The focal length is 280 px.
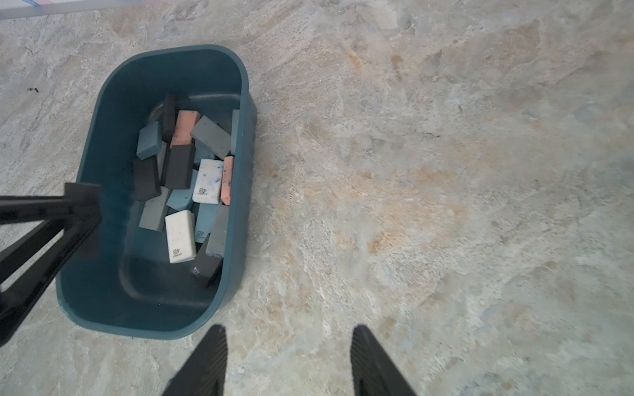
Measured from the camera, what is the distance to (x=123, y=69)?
27.1 centimetres

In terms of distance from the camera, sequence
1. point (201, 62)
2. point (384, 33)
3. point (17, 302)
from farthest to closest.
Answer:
point (384, 33) → point (201, 62) → point (17, 302)

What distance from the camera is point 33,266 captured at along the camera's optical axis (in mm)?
142

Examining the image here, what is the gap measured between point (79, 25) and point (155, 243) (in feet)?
1.175

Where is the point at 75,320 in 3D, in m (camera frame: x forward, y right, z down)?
(0.217, -0.195, 0.093)

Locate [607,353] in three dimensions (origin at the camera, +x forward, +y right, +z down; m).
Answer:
(0.233, 0.207, 0.103)

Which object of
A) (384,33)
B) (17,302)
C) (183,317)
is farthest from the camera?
(384,33)

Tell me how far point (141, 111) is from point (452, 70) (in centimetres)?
34.1

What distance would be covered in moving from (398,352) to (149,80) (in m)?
0.349

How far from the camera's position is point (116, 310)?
0.245 m

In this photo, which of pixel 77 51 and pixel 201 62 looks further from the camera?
pixel 77 51

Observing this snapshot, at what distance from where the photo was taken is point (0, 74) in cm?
38.6

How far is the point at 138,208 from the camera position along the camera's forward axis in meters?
0.300

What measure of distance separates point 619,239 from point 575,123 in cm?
9.3

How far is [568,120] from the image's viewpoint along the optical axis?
0.269 metres

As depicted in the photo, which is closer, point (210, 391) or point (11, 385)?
point (210, 391)

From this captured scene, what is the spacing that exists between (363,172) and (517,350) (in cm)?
17.4

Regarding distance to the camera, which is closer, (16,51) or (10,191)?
(10,191)

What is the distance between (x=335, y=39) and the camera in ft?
1.042

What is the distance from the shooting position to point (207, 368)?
2.94 inches

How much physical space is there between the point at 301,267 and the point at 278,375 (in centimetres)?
8.7

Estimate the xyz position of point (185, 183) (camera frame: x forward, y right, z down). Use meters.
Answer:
(0.278, -0.136, -0.014)

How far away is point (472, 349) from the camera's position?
0.794ft
